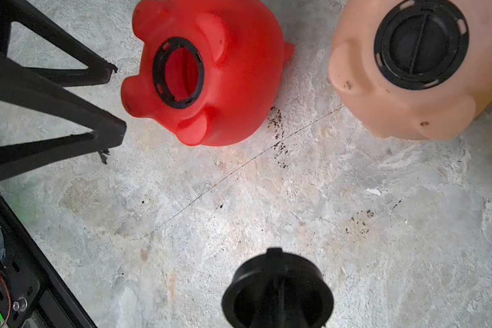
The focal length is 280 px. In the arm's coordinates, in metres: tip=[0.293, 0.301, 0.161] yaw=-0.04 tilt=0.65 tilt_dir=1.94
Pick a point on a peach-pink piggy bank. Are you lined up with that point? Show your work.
Peach-pink piggy bank: at (430, 54)
Spot straight below the gripper: (326, 226)
Offset right in the picture ~ 0.064 m
Offset up in the picture ~ 0.097 m
Picture right, in the arm's axes = (cos(yaw), sin(yaw)) = (cos(-0.04), sin(-0.04)) = (0.999, -0.040)
Picture up, in the arm's axes = (-sin(yaw), cos(yaw)) = (0.040, 0.999)
Move = offset right * picture right + offset up * picture up = 0.064 * (0.999, -0.040) + 0.097 * (0.040, 0.999) = (0.068, 0.094) m
New position = tip + move = (0.293, 0.301) + (0.068, 0.094) = (0.361, 0.395) m
Length of the move = sqrt(0.068**2 + 0.094**2) = 0.116 m
Lined up (within 0.02 m)? 0.116 >= 0.02, so no
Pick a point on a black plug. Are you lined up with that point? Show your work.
Black plug: at (247, 274)
Spot straight below the gripper: (326, 226)
Offset right in the picture ~ -0.006 m
Offset up in the picture ~ 0.010 m (as if seen from straight overhead; perspective puts the point's pixel below the landing spot)
Picture right, in the arm's axes = (cos(yaw), sin(yaw)) = (cos(-0.04), sin(-0.04)) = (0.999, -0.040)
Picture up, in the arm's axes = (-sin(yaw), cos(yaw)) = (0.040, 0.999)
Move = offset right * picture right + offset up * picture up = -0.006 * (0.999, -0.040) + 0.010 * (0.040, 0.999) = (-0.006, 0.010) m
New position = tip + move = (0.293, 0.301) + (-0.006, 0.010) = (0.287, 0.311) m
Length of the move = sqrt((-0.006)**2 + 0.010**2) = 0.012 m
Lined up (within 0.02 m)? 0.012 < 0.02, so yes
